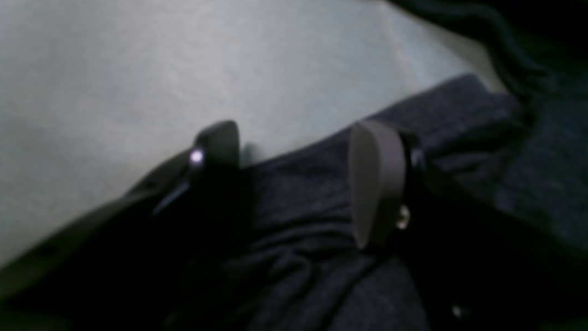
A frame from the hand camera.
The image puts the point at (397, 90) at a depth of 132 mm.
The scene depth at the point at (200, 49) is 135 mm.
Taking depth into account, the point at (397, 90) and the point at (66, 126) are 143 mm apart.
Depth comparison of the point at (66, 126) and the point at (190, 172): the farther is the point at (66, 126).
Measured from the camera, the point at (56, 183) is 121 mm away.
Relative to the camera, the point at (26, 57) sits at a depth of 132 mm.
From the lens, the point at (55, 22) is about 136 mm away.
